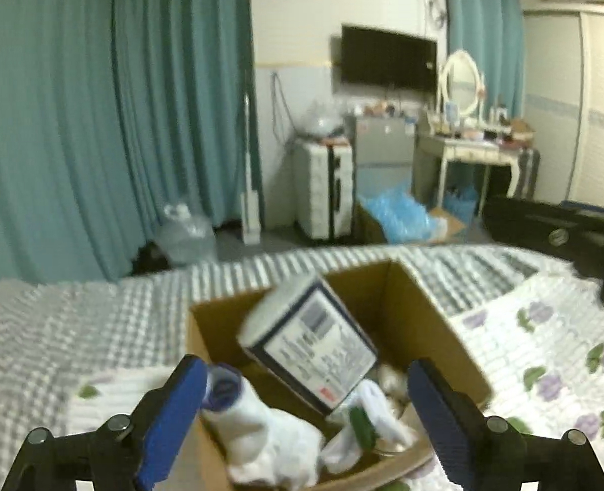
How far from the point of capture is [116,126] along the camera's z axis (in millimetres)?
1628

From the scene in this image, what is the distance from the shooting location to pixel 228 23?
5.287 feet

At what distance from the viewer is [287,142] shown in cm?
200.3

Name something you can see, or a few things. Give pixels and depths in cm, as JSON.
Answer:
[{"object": "open cardboard box", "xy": [438, 323], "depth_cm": 25.2}, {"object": "suitcase", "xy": [322, 192], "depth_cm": 177.2}]

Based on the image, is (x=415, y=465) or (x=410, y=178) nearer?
(x=415, y=465)

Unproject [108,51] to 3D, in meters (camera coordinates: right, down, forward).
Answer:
(-1.205, -1.272, 1.392)

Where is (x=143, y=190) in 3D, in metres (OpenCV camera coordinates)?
(-1.078, -0.400, 1.912)

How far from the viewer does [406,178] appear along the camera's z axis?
1.853m

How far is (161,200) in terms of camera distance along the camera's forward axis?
201.1 cm

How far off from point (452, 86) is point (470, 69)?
0.236 metres

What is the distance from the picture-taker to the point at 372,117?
1.667m

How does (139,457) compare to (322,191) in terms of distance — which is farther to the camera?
(322,191)

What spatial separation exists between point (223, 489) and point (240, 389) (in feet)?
0.246

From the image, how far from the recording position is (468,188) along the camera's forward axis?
2108 mm

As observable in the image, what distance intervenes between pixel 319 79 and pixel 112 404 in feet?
6.714

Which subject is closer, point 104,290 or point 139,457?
point 139,457

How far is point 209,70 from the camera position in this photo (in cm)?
174.8

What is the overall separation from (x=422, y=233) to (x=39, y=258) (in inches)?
68.00
